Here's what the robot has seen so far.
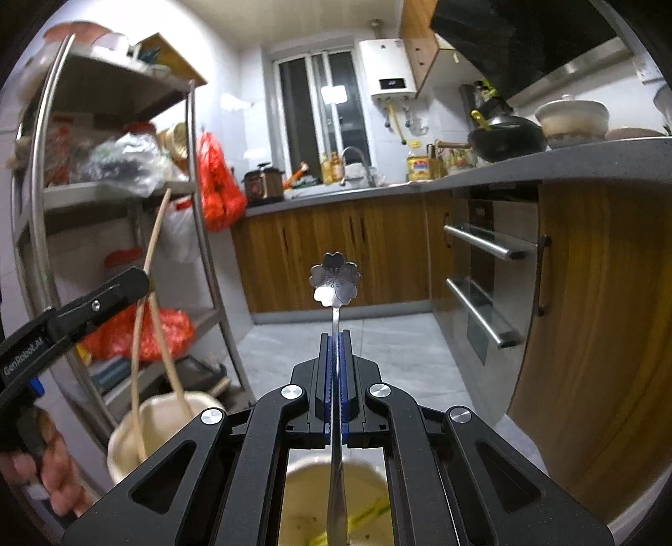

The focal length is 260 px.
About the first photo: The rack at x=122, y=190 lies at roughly 41 cm from the camera.
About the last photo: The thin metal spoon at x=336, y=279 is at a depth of 13 cm.
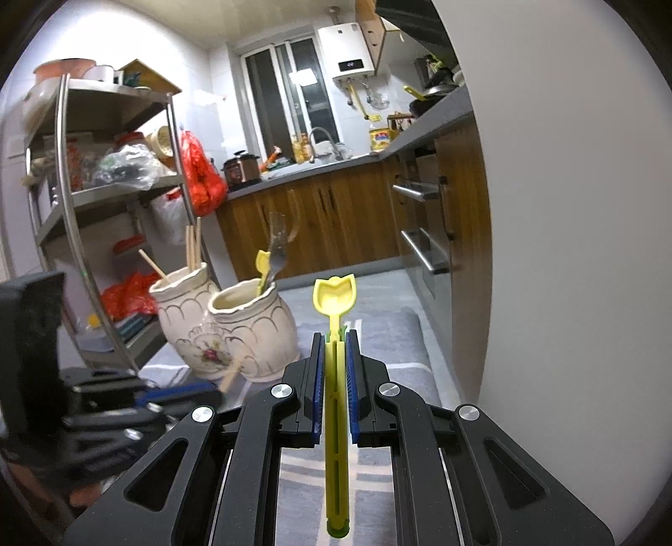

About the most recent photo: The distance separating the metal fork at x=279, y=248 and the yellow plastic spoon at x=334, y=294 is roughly 14 cm.
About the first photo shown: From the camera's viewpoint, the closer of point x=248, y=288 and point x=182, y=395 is point x=182, y=395.
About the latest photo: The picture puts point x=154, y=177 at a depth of 64 cm.
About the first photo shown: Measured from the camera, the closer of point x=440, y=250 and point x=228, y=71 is point x=440, y=250.
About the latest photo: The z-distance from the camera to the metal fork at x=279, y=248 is 27 cm.
